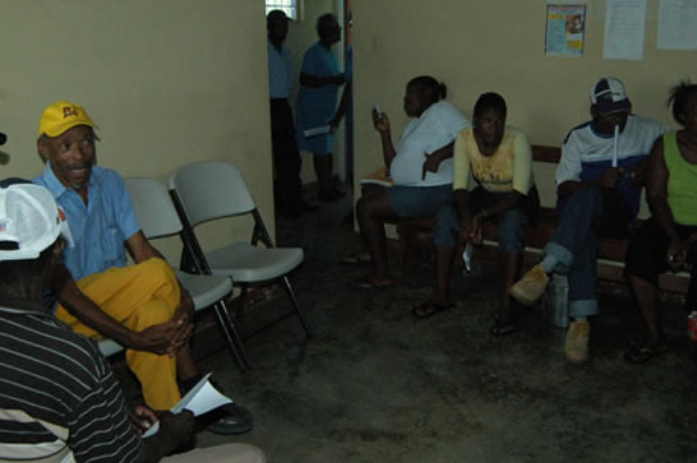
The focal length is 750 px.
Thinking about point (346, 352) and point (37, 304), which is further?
point (346, 352)

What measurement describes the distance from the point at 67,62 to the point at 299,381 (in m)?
1.82

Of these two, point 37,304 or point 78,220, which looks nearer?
point 37,304

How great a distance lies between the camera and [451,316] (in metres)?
4.34

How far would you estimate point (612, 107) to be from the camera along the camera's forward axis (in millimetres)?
3985

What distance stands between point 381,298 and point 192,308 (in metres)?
1.71

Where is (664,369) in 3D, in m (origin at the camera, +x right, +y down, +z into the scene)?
(1.54, 0.68, 3.63)

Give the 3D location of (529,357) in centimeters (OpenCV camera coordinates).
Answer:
(92, 64, 380)

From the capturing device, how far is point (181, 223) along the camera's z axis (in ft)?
12.5

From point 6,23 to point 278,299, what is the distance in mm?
2210

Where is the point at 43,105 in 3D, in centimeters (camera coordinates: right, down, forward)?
(-136, -56, 341)

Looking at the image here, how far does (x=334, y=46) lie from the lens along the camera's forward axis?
7.40 m

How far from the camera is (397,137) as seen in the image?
5.49 metres

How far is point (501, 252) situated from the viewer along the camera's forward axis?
417 centimetres

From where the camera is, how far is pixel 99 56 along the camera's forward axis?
3.62 metres

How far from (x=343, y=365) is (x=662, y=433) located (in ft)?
4.91

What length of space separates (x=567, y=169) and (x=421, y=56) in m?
1.54

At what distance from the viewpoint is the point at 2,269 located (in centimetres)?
158

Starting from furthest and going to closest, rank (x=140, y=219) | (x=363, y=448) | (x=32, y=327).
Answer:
1. (x=140, y=219)
2. (x=363, y=448)
3. (x=32, y=327)

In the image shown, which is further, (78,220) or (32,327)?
(78,220)

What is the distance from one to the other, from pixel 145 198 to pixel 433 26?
2.48 metres

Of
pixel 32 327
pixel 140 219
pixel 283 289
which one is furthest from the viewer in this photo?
pixel 283 289

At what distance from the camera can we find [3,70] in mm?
3245
